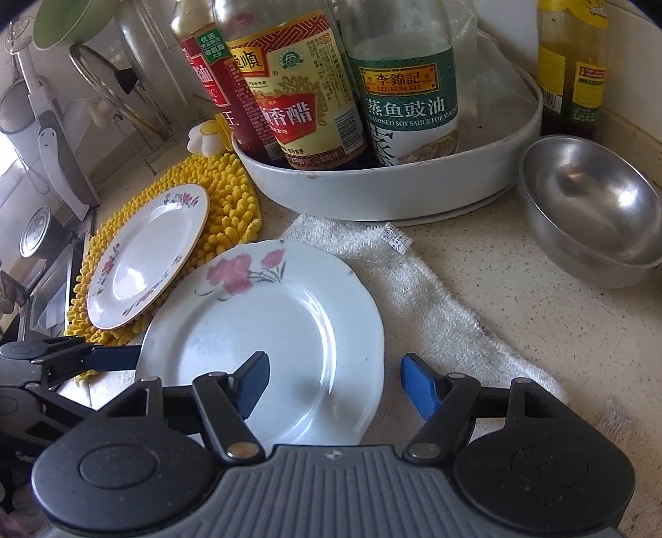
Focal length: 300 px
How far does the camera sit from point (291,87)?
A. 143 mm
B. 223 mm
A
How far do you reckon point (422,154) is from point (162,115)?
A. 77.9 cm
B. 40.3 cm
B
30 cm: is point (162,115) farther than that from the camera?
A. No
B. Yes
B
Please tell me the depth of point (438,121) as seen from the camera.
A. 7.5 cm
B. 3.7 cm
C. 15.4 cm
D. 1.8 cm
C
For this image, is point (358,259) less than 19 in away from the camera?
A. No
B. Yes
B
